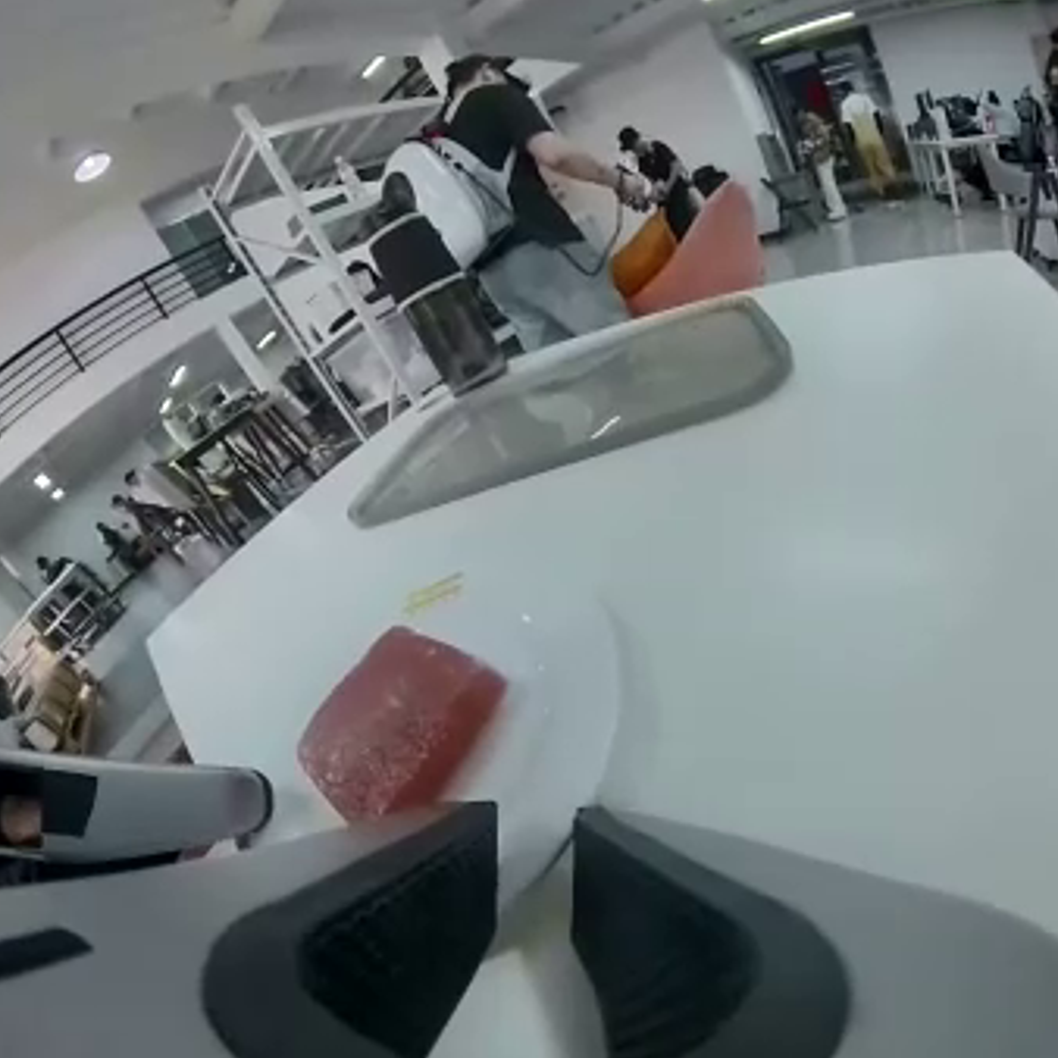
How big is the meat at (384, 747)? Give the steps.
Real size ≈ 6.4 cm
Endpoints: (340, 812), (452, 649)
Size in pixels = √((452 - 340)² + (812 - 649)²) = 198 px
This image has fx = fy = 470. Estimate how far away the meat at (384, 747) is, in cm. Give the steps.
Distance from the camera = focal length · real size / size in pixels = 470 · 6.4 / 198 = 15.2 cm
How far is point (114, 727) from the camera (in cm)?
189.1
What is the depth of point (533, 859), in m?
0.110
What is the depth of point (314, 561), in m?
0.381
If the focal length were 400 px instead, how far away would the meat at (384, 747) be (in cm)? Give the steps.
Distance from the camera = focal length · real size / size in pixels = 400 · 6.4 / 198 = 12.9 cm
